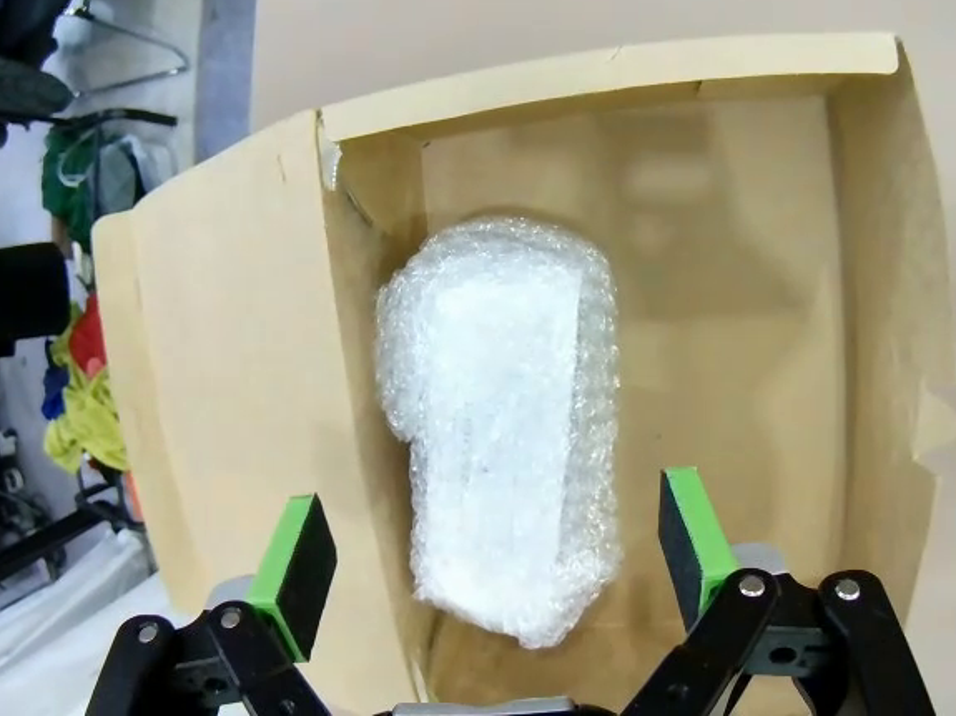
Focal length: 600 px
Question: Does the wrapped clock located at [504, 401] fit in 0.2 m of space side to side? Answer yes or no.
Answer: Yes.

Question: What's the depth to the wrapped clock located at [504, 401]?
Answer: 0.180 m.

